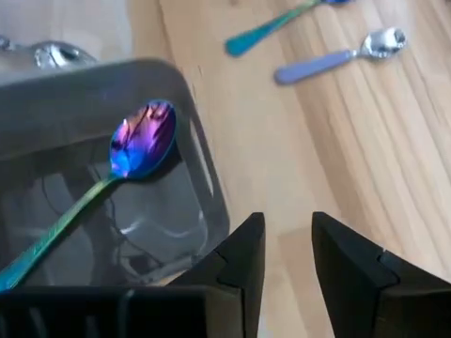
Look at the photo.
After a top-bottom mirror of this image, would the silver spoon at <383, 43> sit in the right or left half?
right
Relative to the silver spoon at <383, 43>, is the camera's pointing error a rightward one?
no
